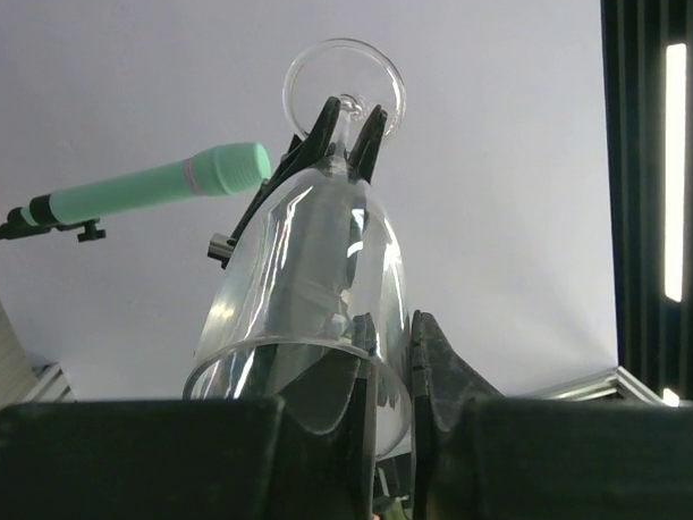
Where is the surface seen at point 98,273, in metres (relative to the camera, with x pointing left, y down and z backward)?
(0.354, 0.019, -0.743)

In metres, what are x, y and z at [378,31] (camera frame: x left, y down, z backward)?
(-0.046, -0.320, -0.683)

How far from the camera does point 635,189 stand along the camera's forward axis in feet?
7.529

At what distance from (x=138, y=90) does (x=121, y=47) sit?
0.179 feet

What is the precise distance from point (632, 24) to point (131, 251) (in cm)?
232.1

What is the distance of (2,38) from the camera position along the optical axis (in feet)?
2.124

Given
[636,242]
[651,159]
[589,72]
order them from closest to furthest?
1. [589,72]
2. [651,159]
3. [636,242]

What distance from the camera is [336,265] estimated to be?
0.136 meters

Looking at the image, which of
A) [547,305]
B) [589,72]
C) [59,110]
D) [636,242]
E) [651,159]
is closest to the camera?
[59,110]

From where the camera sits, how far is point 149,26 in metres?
0.658

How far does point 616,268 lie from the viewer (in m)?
2.594

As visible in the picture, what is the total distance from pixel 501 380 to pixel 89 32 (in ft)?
2.708

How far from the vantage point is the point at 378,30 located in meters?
0.683

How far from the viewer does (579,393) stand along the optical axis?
2.889 ft

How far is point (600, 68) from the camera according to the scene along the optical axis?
725 mm

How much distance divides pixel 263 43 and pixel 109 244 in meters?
0.356

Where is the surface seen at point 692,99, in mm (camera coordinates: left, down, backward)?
(-1387, -646, -1815)

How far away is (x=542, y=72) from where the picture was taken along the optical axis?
719 millimetres

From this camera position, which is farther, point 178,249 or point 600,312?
point 600,312

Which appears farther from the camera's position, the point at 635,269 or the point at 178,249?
the point at 635,269

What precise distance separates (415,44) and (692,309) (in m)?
2.108

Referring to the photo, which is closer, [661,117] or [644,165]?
[661,117]

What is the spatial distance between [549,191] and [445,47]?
0.285 meters
